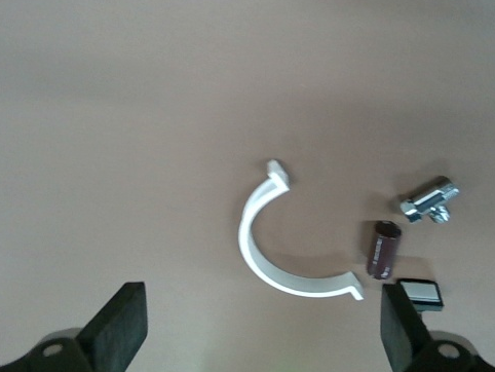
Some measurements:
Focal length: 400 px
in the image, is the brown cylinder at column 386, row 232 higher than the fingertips Yes.
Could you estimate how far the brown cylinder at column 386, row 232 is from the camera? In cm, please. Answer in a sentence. The depth is 42.4 centimeters.
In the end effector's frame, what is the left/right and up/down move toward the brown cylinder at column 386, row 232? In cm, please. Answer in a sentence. It's 11.4 centimeters right and 4.3 centimeters down.
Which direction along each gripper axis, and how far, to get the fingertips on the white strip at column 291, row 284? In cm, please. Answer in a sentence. Move the gripper 1.3 centimeters right, 11.5 centimeters down and 29.4 centimeters forward.
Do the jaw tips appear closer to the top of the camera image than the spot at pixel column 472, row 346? Yes.
